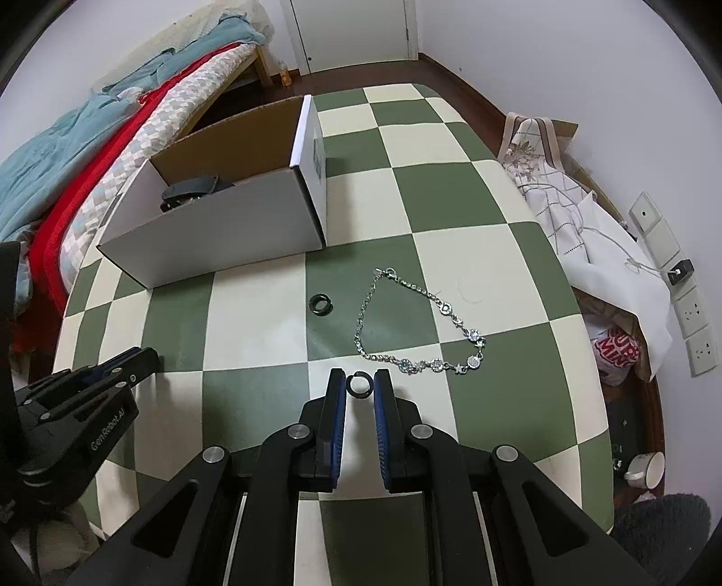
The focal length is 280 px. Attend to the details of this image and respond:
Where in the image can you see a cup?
[648,469]

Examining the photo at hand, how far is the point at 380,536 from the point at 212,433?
0.12 m

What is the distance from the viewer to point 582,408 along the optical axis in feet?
0.39

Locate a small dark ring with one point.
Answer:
(360, 386)

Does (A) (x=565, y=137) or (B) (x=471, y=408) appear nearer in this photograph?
(B) (x=471, y=408)

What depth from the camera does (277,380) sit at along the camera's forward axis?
0.15m

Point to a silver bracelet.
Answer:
[420, 325]

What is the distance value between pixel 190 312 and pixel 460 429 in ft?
0.66

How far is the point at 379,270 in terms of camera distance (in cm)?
17.8

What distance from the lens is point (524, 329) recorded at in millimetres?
147

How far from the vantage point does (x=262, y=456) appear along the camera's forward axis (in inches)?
2.44

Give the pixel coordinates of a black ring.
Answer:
[321, 304]

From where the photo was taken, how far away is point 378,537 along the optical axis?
0.356 feet

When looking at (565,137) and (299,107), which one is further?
(565,137)

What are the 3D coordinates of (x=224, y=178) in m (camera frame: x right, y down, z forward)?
(-0.139, -0.132, 0.241)

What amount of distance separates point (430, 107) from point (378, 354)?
1.024 feet

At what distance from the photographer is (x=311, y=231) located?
0.566 feet

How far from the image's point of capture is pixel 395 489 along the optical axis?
6.3 cm

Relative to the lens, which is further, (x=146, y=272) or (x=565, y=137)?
(x=565, y=137)

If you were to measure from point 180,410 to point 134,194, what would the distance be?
19.8 cm

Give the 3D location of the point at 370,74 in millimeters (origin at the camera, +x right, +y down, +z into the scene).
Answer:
(80, -1589, 1413)
